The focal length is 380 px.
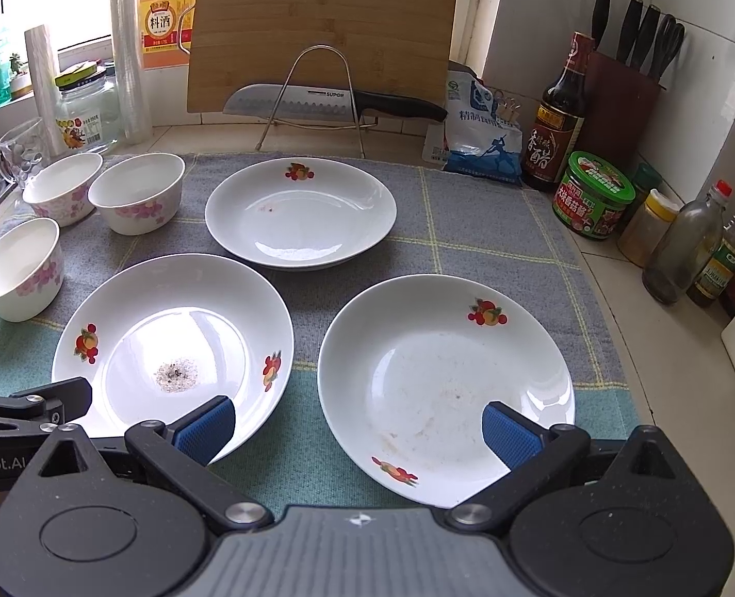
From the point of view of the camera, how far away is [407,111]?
0.468 metres

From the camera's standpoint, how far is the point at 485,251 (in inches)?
15.33

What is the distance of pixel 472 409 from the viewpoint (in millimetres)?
259

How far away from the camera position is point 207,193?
0.406 metres

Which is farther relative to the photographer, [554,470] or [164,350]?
[164,350]

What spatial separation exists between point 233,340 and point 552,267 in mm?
329

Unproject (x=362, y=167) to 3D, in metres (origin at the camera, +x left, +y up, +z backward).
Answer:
(0.005, 0.168, -0.476)

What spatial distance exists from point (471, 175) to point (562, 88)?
7.33 inches

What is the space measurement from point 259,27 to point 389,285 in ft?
1.311

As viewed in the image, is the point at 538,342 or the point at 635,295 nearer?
the point at 538,342

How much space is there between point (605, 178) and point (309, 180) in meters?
0.373

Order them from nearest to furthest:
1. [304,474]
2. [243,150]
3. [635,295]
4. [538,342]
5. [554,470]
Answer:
1. [554,470]
2. [304,474]
3. [538,342]
4. [635,295]
5. [243,150]

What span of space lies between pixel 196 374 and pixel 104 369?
0.254 feet

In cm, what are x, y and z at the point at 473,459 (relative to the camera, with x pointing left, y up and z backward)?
(-7.1, -10.6, -23.3)

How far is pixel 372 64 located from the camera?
446 millimetres

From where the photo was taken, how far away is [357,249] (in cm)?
33.5

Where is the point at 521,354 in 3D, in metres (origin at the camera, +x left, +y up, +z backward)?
(-0.121, -0.043, -0.285)

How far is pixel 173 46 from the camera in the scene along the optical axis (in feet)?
1.465

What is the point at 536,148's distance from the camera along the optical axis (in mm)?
478

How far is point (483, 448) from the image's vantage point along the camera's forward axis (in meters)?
0.239

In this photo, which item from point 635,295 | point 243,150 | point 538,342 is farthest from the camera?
point 243,150

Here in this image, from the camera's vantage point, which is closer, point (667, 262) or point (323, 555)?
point (323, 555)

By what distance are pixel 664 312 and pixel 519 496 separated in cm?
46.3
